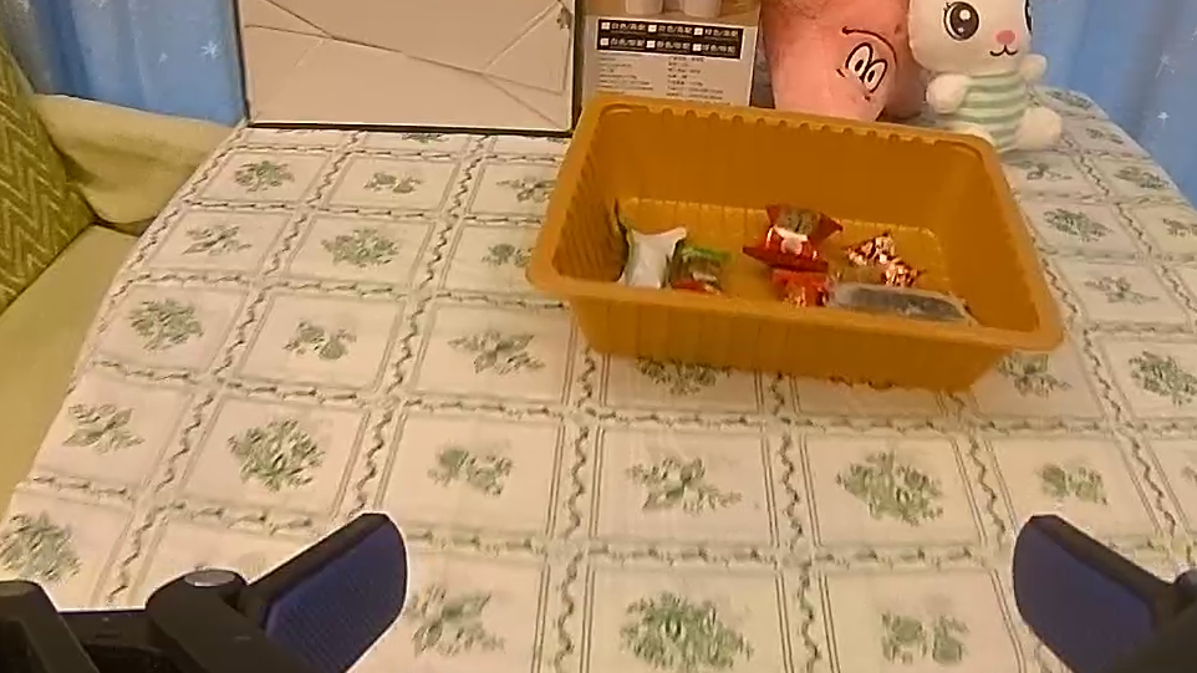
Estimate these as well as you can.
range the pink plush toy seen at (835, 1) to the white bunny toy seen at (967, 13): 105 millimeters.
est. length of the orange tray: 276 millimeters.
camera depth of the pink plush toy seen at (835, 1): 707 millimeters.
